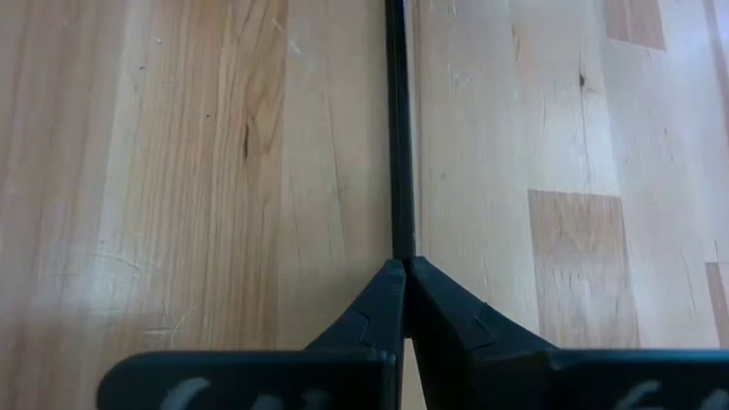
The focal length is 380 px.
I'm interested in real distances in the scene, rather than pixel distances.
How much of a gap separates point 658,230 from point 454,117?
86 millimetres

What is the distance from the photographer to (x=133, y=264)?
3.38 inches

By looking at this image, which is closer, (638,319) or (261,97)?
(261,97)

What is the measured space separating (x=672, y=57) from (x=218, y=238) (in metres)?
0.177

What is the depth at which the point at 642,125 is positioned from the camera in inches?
5.34

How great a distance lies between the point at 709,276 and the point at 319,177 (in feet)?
0.482

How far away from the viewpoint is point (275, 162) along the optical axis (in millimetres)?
98

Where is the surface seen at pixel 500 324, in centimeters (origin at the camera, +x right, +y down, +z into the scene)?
(2.4, 2.1, 6.7)

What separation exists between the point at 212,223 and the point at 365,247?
0.039 meters

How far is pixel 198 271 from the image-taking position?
0.090m

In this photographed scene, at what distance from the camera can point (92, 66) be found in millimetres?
88

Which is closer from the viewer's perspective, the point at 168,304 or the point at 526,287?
the point at 168,304

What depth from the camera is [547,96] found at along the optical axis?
12.5 cm

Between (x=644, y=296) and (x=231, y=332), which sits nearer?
(x=231, y=332)

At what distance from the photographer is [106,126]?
0.088 meters

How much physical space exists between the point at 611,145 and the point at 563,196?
1.17 inches

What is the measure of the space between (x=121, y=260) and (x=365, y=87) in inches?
2.96

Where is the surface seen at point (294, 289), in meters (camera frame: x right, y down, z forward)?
(-0.018, 0.021, 0.095)

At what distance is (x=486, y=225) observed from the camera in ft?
0.369

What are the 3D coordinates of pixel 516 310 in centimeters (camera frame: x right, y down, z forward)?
(4.6, 3.2, 11.2)

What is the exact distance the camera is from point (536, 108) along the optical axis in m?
0.123
